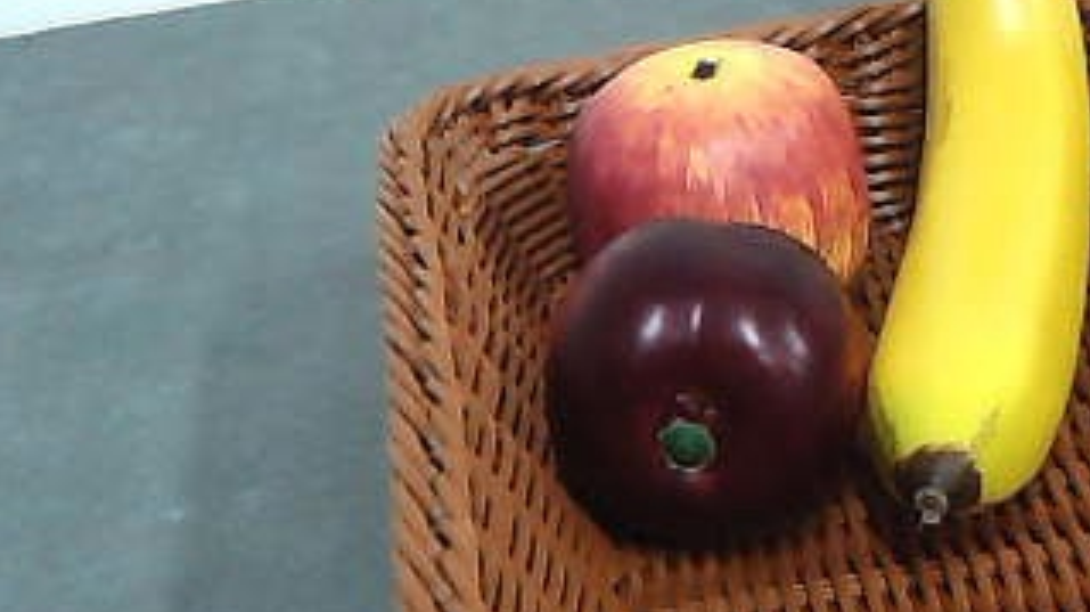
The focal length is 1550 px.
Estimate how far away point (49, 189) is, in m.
0.534
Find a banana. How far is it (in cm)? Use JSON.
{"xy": [992, 165], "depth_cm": 33.9}
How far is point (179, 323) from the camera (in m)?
0.441
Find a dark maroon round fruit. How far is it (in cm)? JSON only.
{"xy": [705, 374], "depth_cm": 28.6}
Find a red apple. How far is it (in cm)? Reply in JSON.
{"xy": [719, 152], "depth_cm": 33.5}
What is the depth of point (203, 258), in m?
0.473
